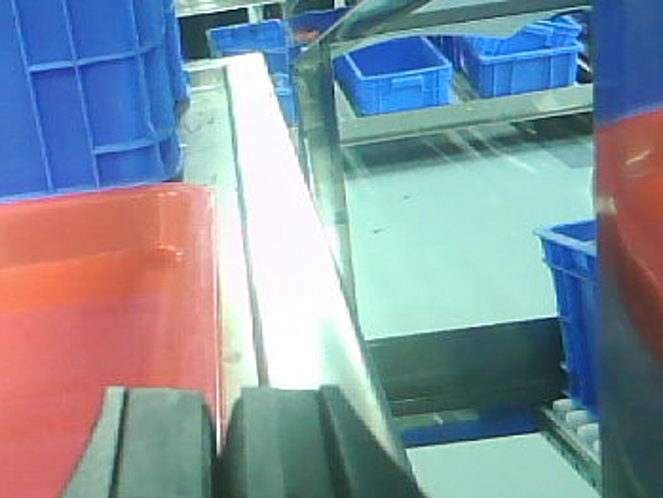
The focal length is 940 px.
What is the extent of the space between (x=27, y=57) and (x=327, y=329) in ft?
1.00

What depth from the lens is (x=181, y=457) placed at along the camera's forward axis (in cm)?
9.5

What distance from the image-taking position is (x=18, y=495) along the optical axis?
0.28 m

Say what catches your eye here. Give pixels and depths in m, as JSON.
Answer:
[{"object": "red tray", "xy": [73, 240], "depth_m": 0.459}]

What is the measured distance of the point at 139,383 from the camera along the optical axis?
341 mm

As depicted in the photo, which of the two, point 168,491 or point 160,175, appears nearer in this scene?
point 168,491

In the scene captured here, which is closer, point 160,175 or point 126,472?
point 126,472

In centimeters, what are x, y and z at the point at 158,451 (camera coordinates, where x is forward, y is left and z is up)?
(9.6, 1.8, -2.1)

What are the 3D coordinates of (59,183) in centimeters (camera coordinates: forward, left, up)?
(55.4, 16.4, 3.9)

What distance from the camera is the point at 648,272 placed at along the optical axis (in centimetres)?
20.1

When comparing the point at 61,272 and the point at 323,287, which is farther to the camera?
the point at 61,272

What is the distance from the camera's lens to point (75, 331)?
0.38 meters

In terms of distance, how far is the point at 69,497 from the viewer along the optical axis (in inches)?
3.51

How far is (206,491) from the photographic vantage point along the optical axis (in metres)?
0.09

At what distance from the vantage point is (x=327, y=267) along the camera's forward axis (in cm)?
37.2

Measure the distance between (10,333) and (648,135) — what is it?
0.28 metres

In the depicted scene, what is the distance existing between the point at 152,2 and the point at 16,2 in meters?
0.08

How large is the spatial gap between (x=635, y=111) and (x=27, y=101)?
0.42 meters
